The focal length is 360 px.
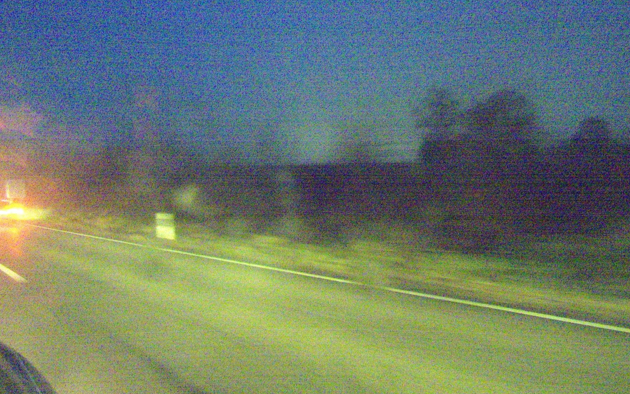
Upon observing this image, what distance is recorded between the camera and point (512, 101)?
8268 millimetres

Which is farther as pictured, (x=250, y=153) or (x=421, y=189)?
(x=250, y=153)

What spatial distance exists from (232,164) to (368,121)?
283 inches

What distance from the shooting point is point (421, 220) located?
9607mm

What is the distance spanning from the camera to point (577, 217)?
24.6 feet

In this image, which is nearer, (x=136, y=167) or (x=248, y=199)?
(x=248, y=199)

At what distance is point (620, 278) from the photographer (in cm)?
605

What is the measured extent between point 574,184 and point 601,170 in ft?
1.70

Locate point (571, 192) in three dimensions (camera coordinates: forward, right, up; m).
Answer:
(7.61, 5.39, 0.09)

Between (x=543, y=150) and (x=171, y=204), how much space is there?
17403mm

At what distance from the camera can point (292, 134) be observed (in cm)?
1456

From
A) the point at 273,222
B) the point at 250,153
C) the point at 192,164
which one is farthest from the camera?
the point at 192,164

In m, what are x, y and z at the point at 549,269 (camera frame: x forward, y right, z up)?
(6.85, 4.44, -1.32)

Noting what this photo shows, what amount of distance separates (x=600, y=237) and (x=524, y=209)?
1834 millimetres

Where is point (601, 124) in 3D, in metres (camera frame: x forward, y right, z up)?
(7.09, 5.62, 1.39)

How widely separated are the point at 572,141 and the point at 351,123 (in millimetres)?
5789

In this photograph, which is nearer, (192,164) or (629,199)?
(629,199)

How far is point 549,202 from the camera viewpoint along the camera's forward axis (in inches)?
317

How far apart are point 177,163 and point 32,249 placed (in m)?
8.65

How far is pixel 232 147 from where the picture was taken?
50.3 feet

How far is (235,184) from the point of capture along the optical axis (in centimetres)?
1543

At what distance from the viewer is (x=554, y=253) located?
23.5 ft

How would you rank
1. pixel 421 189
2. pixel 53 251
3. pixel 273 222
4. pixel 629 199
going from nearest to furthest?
pixel 629 199 → pixel 421 189 → pixel 53 251 → pixel 273 222
